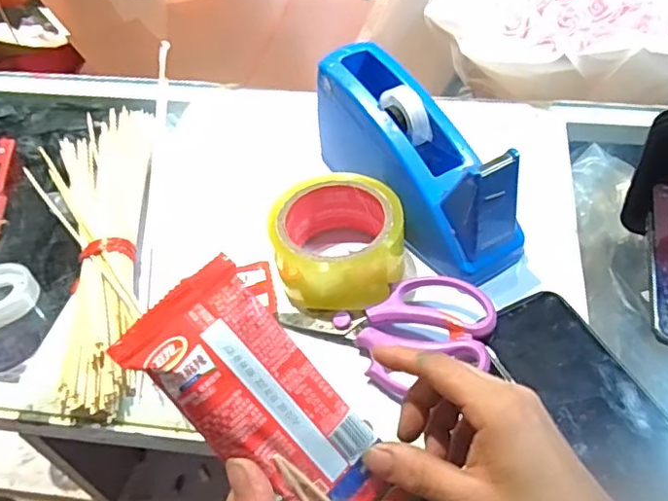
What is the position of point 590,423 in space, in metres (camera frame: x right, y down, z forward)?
(0.160, 0.108, 0.345)

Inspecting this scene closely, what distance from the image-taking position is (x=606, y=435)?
0.340 metres

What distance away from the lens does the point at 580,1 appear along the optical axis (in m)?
0.786

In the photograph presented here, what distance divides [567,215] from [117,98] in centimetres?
49.1

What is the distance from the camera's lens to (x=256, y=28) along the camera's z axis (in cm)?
83.3

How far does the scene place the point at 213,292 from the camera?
0.263 metres

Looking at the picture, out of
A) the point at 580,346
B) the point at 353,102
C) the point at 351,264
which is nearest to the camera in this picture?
the point at 580,346

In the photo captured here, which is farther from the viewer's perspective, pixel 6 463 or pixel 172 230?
pixel 6 463

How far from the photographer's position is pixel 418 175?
439 mm

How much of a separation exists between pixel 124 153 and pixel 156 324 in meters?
0.347

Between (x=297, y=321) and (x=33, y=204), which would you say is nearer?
(x=297, y=321)

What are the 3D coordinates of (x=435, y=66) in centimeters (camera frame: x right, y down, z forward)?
(20.2, -36.4, 113.5)

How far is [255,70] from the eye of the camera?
879 mm

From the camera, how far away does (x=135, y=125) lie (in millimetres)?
595

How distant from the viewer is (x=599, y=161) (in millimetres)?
537

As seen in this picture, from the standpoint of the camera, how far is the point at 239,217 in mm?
539

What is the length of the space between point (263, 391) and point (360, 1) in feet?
2.819

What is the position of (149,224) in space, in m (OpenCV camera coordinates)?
(-0.155, -0.022, 0.511)

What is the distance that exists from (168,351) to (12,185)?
48.4 centimetres

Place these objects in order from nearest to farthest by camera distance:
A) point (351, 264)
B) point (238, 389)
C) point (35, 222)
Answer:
1. point (238, 389)
2. point (351, 264)
3. point (35, 222)

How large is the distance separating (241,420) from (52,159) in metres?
0.435

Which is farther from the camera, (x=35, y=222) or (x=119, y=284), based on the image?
(x=35, y=222)

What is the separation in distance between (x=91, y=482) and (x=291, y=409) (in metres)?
0.337
